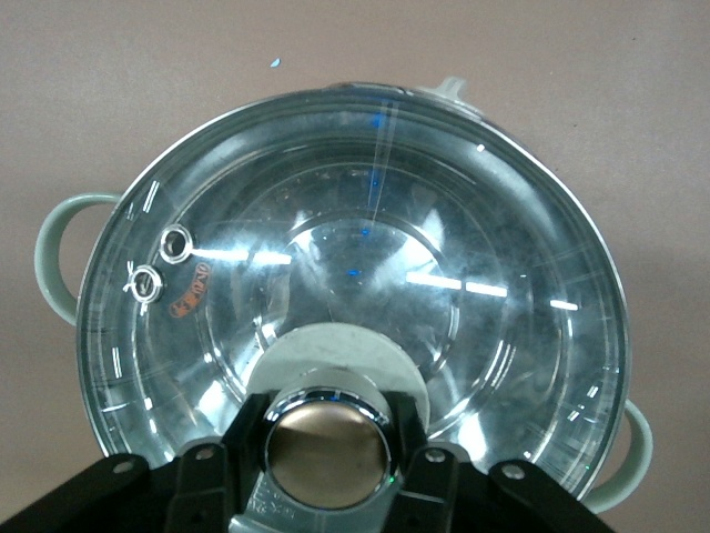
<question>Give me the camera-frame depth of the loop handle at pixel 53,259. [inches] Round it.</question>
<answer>8 in</answer>
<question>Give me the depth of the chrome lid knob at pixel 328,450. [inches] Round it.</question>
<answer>5 in</answer>
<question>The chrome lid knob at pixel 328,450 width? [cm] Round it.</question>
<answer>4 cm</answer>
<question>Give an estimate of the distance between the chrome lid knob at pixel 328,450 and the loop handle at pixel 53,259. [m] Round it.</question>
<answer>0.16 m</answer>
